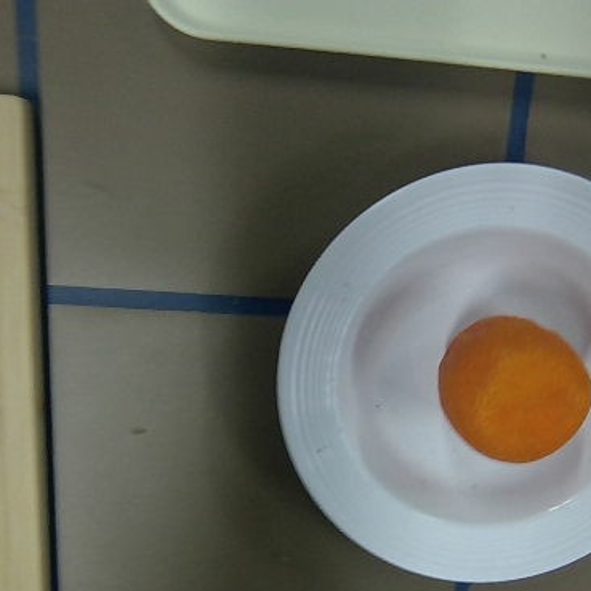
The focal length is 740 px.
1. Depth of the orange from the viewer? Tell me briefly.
Close to 13.4 inches.
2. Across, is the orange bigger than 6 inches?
No
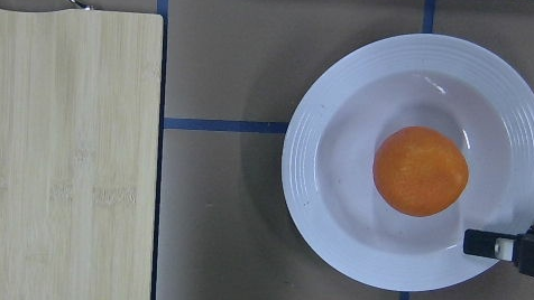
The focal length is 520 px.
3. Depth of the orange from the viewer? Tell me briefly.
Close to 16.6 inches.
